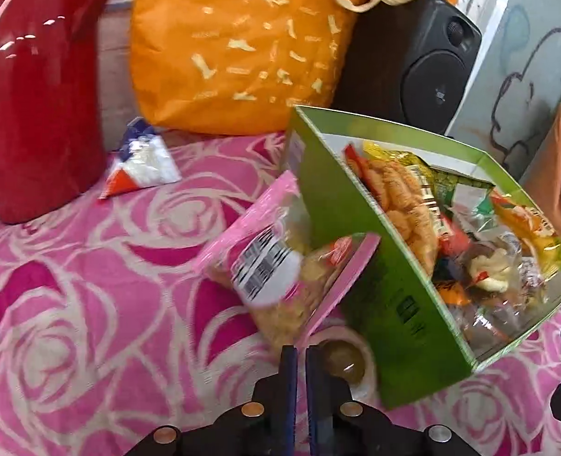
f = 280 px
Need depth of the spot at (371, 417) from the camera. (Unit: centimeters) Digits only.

6.5

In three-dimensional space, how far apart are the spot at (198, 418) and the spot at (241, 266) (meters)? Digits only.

0.073

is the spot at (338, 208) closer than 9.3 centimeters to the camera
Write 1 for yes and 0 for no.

0

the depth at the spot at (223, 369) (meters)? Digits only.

0.122

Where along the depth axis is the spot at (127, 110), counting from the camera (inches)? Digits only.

11.2

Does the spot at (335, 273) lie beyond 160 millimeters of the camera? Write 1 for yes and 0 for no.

0

